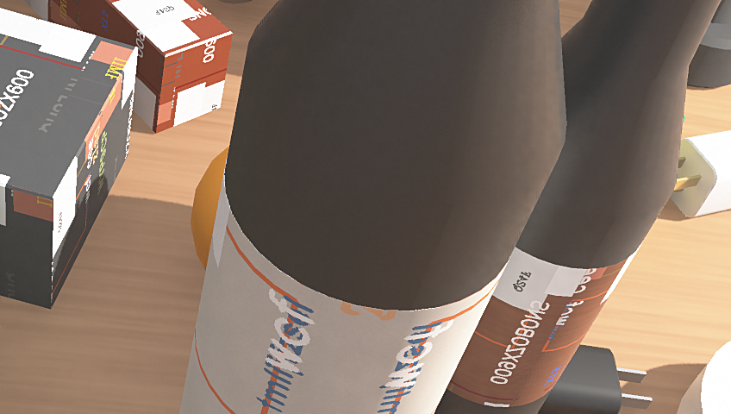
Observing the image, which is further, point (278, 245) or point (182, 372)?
point (182, 372)

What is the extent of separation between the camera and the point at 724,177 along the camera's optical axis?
1.660 feet

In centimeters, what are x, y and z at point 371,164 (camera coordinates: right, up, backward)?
(0.1, 0.9, -21.5)

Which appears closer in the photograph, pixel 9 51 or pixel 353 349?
pixel 353 349

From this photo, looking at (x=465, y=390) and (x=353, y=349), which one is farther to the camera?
(x=465, y=390)

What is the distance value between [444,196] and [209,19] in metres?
0.282

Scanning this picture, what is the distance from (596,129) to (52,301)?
0.220 metres

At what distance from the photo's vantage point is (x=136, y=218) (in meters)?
0.445

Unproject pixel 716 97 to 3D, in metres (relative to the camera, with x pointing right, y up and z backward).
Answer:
(0.201, 0.062, -0.607)

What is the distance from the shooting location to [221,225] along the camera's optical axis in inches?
10.33

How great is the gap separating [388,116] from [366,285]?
44 mm

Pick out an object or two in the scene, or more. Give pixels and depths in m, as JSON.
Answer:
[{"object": "charger", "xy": [593, 385], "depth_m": 0.415}]

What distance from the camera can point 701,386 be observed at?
42.0 cm

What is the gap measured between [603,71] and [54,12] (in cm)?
31.3

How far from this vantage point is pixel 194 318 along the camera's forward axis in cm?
41.6

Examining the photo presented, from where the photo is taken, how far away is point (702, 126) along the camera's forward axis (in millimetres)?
584

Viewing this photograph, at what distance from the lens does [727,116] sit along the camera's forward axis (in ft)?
1.957

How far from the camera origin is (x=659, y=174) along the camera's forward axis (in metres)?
0.302
